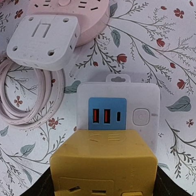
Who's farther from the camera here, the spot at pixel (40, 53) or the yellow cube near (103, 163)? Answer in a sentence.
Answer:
I'd go with the spot at pixel (40, 53).
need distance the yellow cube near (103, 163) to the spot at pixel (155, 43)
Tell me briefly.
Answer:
About 14.4 centimeters.
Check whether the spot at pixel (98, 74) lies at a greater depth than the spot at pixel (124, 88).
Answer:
Yep.
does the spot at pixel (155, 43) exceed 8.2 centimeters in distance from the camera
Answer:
Yep.
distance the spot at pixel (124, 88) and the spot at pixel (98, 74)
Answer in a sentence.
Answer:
I'd say 4.4 centimeters.
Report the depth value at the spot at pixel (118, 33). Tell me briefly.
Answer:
About 15.2 centimeters.
